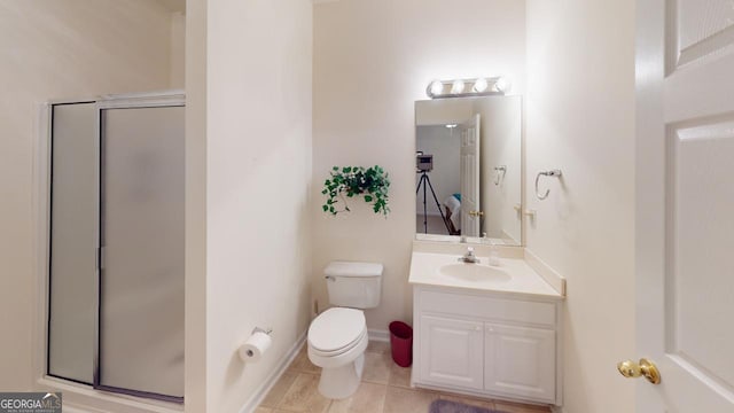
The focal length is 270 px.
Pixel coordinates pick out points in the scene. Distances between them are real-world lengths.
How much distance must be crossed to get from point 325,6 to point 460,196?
207cm

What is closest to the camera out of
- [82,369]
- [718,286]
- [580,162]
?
[718,286]

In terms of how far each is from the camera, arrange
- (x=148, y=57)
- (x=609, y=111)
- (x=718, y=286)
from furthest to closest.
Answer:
(x=148, y=57), (x=609, y=111), (x=718, y=286)

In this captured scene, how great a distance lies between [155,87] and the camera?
2328 millimetres

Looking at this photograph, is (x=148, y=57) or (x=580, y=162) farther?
(x=148, y=57)

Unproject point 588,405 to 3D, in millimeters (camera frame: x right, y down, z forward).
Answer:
(1047, 939, 1278)

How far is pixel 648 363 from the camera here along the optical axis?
68 cm

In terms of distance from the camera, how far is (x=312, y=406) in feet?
5.46

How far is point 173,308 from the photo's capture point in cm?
149

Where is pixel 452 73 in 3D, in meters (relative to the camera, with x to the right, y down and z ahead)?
(0.70, -1.09, 2.22)

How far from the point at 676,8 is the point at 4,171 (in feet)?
9.38

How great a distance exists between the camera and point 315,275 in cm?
250

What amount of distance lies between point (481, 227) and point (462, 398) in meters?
1.21

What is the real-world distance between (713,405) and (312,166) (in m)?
2.39

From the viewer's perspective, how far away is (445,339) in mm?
1721

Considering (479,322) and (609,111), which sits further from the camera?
(479,322)

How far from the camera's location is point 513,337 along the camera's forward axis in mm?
1622

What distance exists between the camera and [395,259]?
7.75 feet

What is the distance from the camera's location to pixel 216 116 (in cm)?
133

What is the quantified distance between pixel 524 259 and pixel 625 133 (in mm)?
1298

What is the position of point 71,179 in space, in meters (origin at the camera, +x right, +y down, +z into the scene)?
(-1.81, -0.17, 1.66)

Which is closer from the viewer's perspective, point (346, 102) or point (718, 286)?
point (718, 286)

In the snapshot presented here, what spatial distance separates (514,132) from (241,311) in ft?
7.56
